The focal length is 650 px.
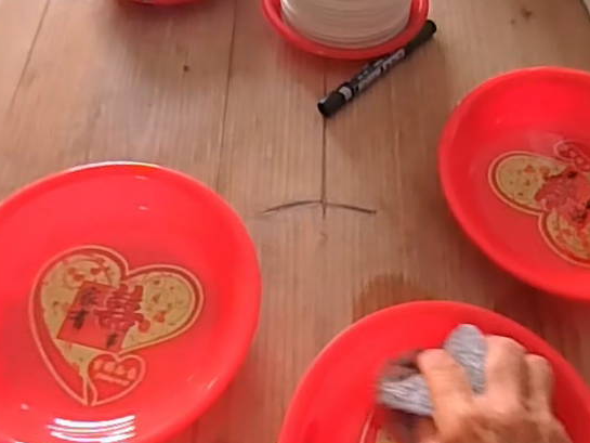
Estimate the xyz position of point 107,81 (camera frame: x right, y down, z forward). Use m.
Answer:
(-0.152, -0.114, 0.535)

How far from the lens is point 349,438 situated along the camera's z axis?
38.0 cm

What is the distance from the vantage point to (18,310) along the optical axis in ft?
1.420

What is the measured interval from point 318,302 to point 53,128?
250 mm

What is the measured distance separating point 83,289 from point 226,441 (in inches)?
5.50

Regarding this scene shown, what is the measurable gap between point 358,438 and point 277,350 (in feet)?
0.256

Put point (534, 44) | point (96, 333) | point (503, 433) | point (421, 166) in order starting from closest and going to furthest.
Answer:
point (503, 433)
point (96, 333)
point (421, 166)
point (534, 44)

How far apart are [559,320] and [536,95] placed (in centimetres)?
16.0

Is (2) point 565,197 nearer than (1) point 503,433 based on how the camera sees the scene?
No

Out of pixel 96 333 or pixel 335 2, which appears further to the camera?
pixel 335 2

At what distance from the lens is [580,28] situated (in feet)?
1.844

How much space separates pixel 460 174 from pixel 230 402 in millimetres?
221

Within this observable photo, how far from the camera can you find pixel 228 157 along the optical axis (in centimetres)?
50.2

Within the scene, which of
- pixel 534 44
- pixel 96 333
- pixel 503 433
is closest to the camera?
pixel 503 433

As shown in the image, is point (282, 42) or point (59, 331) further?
point (282, 42)

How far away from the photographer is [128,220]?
0.453 m

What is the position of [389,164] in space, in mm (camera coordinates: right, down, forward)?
(73, -44, 495)

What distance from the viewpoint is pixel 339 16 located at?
0.518 m

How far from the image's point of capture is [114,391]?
16.35 inches

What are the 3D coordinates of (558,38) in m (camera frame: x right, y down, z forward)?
(0.236, -0.164, 0.556)

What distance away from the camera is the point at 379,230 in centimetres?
46.8

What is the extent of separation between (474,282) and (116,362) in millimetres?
244

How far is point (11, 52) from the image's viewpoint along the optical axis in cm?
55.4
